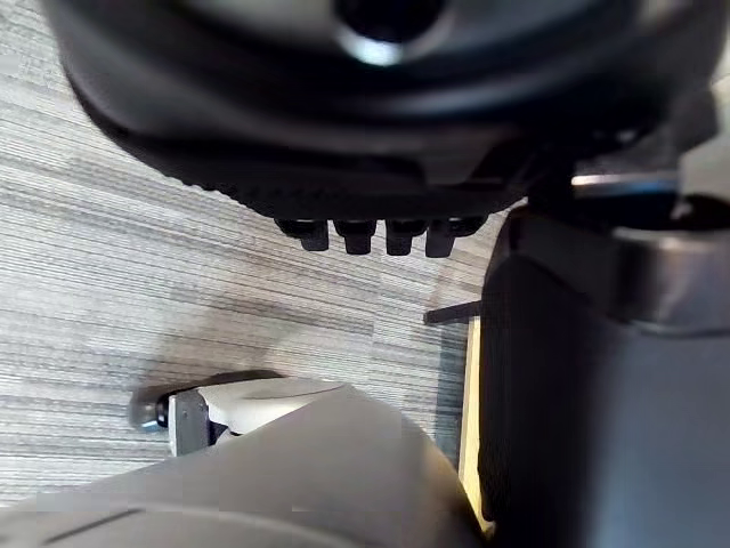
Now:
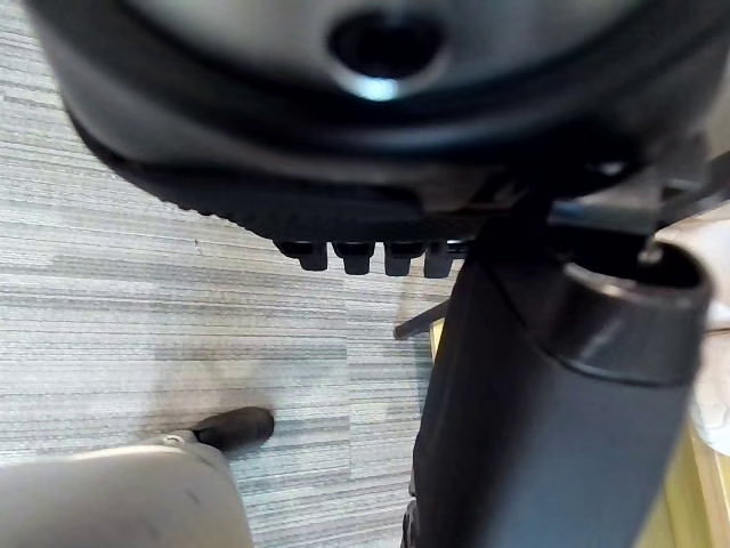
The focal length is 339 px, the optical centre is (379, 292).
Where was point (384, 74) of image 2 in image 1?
moved
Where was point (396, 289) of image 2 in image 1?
[434, 271]
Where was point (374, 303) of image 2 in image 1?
[410, 281]
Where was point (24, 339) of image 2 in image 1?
[24, 248]
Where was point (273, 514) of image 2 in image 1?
hidden
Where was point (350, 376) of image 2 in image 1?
[373, 354]
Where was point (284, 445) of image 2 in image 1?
hidden
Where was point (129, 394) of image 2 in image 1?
[136, 332]
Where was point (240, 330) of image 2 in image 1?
[267, 284]
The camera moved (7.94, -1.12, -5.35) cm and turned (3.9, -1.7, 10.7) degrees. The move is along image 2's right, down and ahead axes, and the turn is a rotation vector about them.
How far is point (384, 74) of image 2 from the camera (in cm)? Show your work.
Same point in image 1: it moved, so can't triangulate
Depth by eye ≈ 3.7 cm
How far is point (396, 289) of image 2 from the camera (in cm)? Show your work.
Same point in image 1: (434, 271)
Lens distortion: small
With the camera's turn undone = (434, 271) rotated by (-3.9, 1.7, -10.7) degrees = (441, 283)
Shift in x = 441 - 396 = 45 px
Pixels from centre = 441 - 379 = 62 px
Depth = (focal length · move right - pixels from centre · move ahead) / shift = (339 · 7.94 - 62 · (-5.35)) / 45 = (2691.66 - (-331.7)) / 45 = 3023.36 / 45 = 67.2 cm
